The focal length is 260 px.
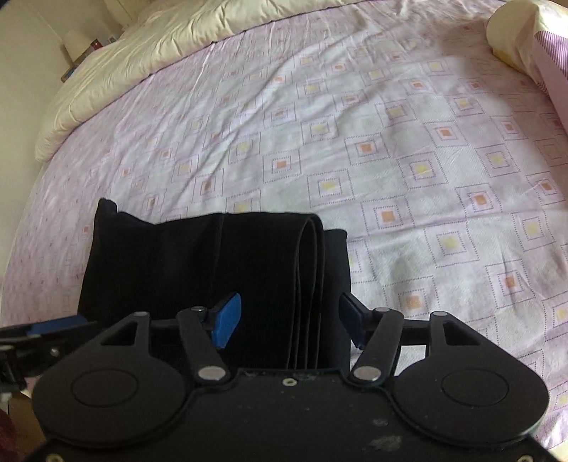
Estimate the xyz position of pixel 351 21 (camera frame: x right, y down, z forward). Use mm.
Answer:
(117, -409, 381)

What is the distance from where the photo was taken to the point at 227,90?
1.225ft

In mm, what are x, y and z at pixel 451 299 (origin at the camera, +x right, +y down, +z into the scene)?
(120, 49, 170)

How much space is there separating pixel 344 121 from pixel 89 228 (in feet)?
1.36

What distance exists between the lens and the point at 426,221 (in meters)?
0.20

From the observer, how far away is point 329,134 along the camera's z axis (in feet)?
0.89

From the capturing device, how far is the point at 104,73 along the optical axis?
529 mm

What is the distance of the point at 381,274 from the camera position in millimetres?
197

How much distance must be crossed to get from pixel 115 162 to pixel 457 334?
1.701 ft

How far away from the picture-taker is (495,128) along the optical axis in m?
0.21

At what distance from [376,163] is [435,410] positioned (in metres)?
0.23

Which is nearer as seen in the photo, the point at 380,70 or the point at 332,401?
the point at 332,401

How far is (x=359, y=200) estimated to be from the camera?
8.94 inches

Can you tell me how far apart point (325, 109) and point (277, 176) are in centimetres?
10.6

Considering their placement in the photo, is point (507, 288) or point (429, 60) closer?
point (507, 288)

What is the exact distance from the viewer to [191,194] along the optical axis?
0.29 meters

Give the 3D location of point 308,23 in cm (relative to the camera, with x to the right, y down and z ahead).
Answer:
(3.6, -43.9, 42.4)

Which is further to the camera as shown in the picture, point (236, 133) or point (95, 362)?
point (236, 133)

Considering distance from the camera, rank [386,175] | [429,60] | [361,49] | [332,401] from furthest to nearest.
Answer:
[361,49] → [429,60] → [386,175] → [332,401]

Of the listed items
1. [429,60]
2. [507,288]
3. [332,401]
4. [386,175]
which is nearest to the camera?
[332,401]

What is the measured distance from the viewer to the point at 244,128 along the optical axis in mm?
313

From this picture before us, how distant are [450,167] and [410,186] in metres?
0.05

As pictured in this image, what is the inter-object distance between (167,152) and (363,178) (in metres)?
0.28
